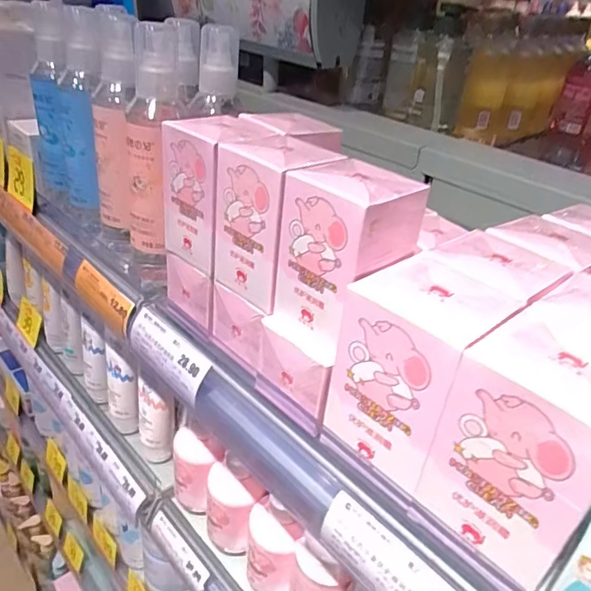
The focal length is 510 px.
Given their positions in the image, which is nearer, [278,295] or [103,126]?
[278,295]

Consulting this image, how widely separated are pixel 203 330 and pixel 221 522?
206 millimetres

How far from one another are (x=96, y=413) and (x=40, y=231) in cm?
23.1

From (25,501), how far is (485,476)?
1372mm

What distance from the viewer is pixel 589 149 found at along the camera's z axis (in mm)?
773

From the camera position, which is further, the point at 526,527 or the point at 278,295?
the point at 278,295

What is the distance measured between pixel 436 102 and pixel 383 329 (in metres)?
0.619

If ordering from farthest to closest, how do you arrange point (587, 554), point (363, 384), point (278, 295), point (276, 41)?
point (276, 41), point (278, 295), point (363, 384), point (587, 554)

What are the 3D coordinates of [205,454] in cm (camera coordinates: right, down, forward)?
(-8.5, 15.0, 48.3)

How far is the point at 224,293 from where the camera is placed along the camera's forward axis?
329mm

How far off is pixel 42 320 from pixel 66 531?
622mm

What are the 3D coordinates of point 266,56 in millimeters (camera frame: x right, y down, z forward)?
(-45, -374, 802)

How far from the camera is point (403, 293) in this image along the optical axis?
0.242 meters

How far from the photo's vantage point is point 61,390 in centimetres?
66.1

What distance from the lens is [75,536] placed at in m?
1.081

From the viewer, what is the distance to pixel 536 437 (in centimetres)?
19.5

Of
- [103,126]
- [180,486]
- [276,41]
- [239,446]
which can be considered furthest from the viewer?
[276,41]

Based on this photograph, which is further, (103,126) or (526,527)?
(103,126)

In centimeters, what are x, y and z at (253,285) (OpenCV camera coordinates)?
(-2.5, -0.6, 30.7)

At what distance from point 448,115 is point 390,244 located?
1.946 ft

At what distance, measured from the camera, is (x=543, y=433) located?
7.59 inches

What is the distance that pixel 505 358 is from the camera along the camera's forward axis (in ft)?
0.671

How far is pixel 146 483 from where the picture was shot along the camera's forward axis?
1.808 feet
